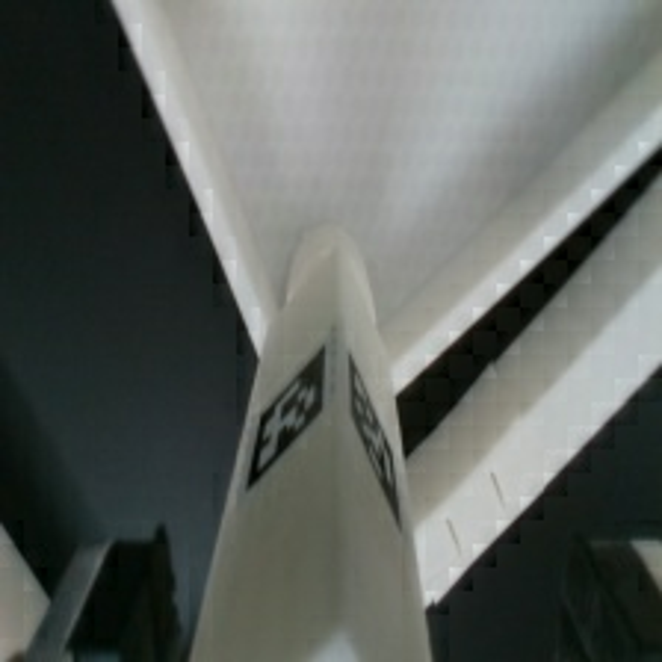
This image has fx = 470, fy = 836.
Can you tell how far the spot at pixel (397,480) is from the camera? Round it.
11 centimetres
The spot at pixel (75,500) closer than the spot at pixel (557,113)? (Y/N)
N
How far is the spot at pixel (480,116) from where the picture was taken? Round it.
18 centimetres
